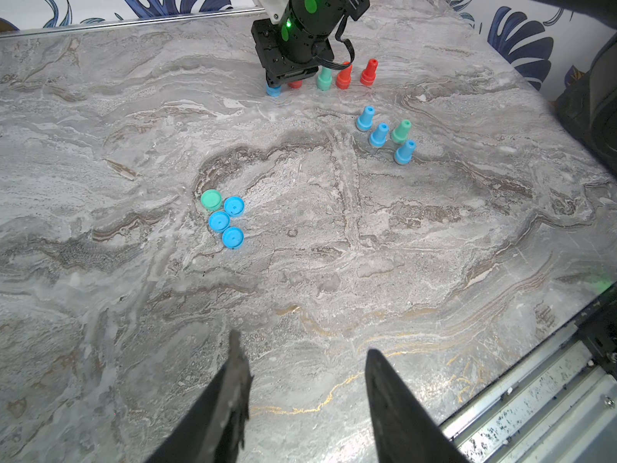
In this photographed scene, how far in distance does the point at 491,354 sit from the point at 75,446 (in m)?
0.434

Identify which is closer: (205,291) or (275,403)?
(275,403)

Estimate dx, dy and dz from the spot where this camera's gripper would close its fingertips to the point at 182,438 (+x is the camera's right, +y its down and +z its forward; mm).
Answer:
(-29, -2, -36)

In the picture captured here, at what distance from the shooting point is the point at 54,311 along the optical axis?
0.270 m

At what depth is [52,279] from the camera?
281 mm

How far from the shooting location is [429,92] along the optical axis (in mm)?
495

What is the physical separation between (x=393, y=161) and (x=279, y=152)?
18.3 centimetres

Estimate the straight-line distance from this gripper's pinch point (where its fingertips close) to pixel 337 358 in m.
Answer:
0.217

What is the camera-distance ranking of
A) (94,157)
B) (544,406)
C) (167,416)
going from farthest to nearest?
(94,157)
(544,406)
(167,416)

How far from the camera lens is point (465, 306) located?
0.339 m

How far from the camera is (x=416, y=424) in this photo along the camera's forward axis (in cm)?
6.3

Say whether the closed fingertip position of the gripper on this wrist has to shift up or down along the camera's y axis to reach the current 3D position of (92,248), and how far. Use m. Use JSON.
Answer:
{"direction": "up", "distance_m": 0.028}

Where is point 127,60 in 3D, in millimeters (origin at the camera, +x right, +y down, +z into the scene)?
(-304, -269, 419)

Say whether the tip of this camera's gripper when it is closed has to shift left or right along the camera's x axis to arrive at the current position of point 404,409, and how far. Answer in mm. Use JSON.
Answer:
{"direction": "right", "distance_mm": 24}

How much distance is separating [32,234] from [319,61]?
394mm

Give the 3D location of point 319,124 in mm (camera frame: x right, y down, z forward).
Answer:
(19, -167, 423)

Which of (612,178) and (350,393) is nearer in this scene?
(350,393)

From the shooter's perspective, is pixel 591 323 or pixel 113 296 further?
pixel 591 323

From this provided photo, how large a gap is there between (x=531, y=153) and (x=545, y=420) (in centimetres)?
39.5

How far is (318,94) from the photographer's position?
0.451 meters

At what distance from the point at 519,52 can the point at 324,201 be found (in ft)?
2.197

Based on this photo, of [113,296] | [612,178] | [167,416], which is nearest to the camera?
[167,416]

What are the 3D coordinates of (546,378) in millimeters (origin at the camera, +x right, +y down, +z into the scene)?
(283, 163, 319)

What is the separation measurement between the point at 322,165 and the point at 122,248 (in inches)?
11.00

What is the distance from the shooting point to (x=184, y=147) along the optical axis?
0.369 m

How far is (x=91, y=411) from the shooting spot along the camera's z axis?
0.246 metres

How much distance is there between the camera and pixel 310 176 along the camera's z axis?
1.249ft
